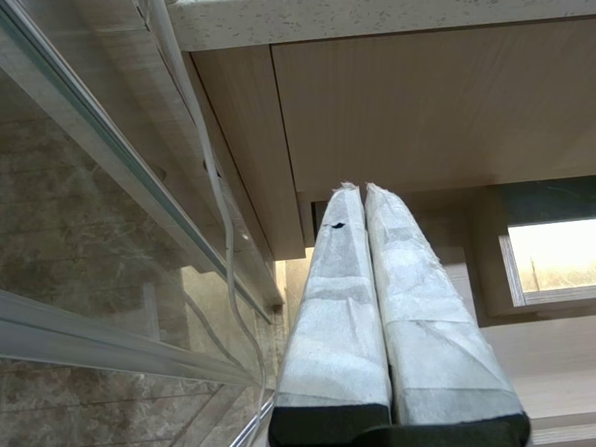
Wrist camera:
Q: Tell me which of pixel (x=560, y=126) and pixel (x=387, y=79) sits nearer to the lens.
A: Pixel (x=387, y=79).
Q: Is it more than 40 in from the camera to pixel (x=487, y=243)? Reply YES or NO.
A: NO.
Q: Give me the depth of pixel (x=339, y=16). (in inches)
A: 10.7 in.
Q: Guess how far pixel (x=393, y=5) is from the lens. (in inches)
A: 10.5 in.
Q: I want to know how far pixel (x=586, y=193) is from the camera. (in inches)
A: 30.1 in.
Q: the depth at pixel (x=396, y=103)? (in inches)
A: 15.7 in.
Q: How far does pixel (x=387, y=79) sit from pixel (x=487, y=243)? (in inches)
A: 15.5 in.
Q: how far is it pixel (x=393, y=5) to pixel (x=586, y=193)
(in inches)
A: 26.2 in.
